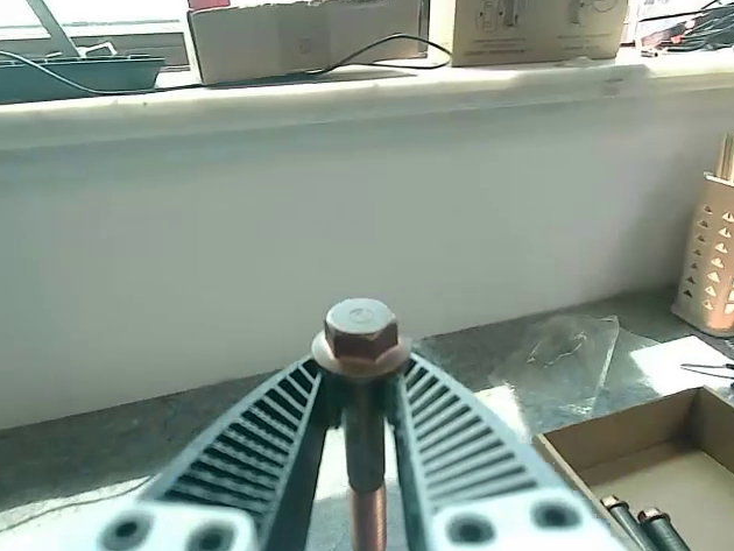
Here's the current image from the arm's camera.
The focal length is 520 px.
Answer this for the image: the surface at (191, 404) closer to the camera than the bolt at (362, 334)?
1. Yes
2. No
2. No
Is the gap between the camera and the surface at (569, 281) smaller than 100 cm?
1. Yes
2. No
1. Yes
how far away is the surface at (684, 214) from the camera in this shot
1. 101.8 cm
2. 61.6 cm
2. 61.6 cm
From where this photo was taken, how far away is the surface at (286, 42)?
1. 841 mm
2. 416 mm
2. 416 mm
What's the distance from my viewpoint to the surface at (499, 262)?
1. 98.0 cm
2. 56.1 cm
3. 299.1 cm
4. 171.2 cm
2. 56.1 cm
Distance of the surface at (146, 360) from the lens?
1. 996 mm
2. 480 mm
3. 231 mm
2. 480 mm
